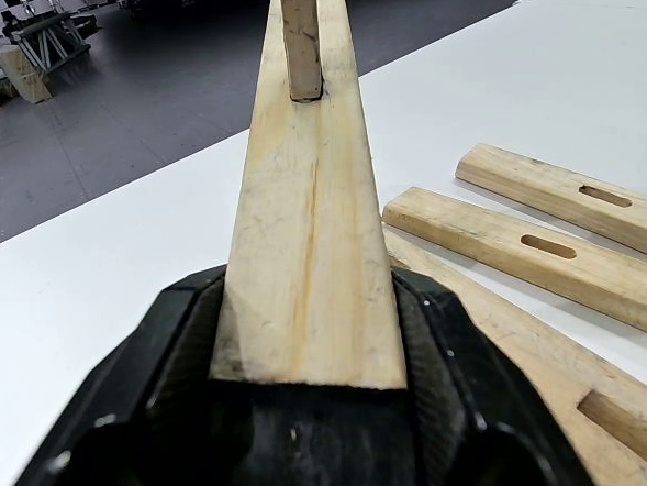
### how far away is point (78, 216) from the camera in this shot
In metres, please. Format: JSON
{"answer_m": 0.377}

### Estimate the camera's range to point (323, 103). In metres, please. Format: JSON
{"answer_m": 0.118}

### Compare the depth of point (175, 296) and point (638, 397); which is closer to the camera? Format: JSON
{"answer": "point (175, 296)"}

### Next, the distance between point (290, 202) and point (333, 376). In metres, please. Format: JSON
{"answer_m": 0.050}

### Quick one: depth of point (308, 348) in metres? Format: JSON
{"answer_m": 0.071}

